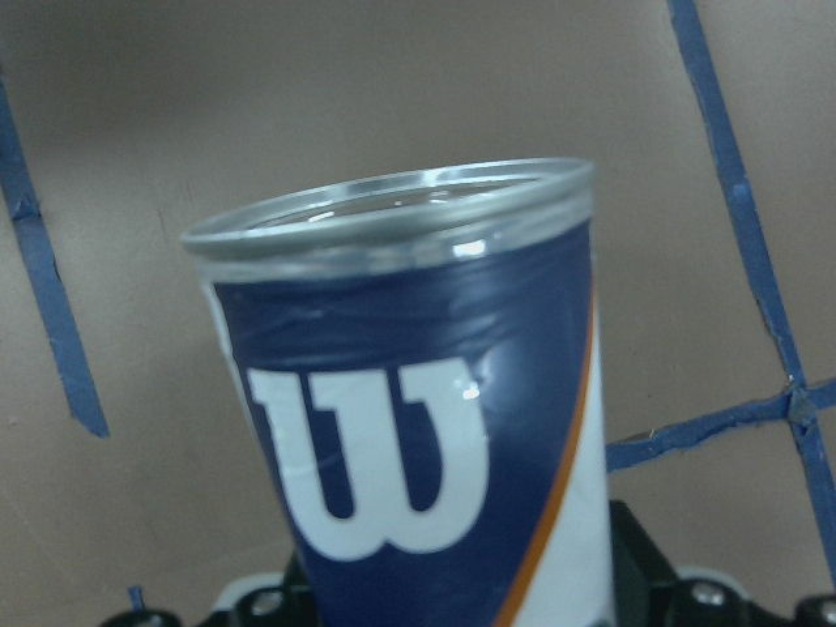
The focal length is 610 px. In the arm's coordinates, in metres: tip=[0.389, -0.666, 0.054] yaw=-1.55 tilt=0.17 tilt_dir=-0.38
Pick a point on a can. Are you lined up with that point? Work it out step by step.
Can: pixel (405, 316)
Going straight down, the gripper lands at: (465, 532)
Gap right in the image ≈ -0.017 m
Gap up in the image ≈ 0.054 m
Image right, in the arm's axes = (cos(yaw), sin(yaw)) = (cos(-1.55), sin(-1.55)) = (0.021, -1.000)
Image up, in the arm's axes = (-sin(yaw), cos(yaw)) = (1.000, 0.021)
Move = gap right * image right + gap up * image up = -0.017 * (0.021, -1.000) + 0.054 * (1.000, 0.021) = (0.054, 0.018) m
New position = tip + move = (0.389, -0.666) + (0.054, 0.018) = (0.443, -0.648) m
Distance to move = sqrt(0.054^2 + 0.018^2) = 0.057 m
Lined up (within 0.02 m)? 0.057 >= 0.02, so no
